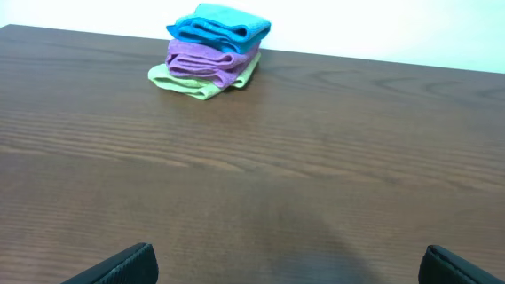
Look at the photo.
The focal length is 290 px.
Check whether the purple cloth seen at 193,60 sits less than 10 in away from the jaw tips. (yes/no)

no

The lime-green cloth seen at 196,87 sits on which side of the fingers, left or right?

left

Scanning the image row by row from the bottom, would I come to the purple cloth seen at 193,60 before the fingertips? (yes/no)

no

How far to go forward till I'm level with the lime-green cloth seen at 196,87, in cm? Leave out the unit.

35.3

